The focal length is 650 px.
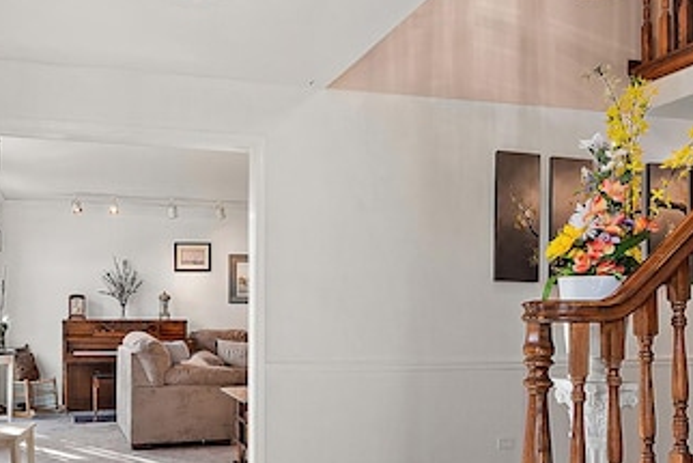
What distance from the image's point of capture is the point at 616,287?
7.56ft

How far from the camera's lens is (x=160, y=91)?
3.70 metres

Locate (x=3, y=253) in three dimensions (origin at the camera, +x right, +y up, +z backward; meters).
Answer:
(-4.38, -0.24, -7.67)

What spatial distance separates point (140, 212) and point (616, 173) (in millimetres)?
7155

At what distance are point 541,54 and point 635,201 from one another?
2606mm

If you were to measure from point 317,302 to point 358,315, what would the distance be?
286 mm

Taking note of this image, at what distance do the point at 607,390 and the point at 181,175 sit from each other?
5.81 metres

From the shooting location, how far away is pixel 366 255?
4.16 metres

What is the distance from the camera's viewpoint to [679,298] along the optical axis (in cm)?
215

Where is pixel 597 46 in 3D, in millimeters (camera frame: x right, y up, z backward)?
(1590, 1189, -4952)

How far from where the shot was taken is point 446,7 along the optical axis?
4603mm

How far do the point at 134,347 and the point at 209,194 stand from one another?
129 inches

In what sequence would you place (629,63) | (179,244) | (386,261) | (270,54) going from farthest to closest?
(179,244) → (629,63) → (386,261) → (270,54)

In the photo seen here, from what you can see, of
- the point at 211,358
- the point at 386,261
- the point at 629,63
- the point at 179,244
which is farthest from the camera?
the point at 179,244

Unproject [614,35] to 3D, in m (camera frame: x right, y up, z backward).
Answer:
(1.71, 1.27, -5.03)

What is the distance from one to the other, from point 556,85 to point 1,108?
3519 millimetres

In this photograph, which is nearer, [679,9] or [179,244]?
[679,9]

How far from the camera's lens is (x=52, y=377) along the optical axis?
7709 mm

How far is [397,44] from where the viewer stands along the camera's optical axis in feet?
14.2

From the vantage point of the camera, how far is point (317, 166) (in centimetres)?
408

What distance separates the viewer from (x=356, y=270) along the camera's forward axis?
412 cm

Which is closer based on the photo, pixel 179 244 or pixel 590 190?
pixel 590 190
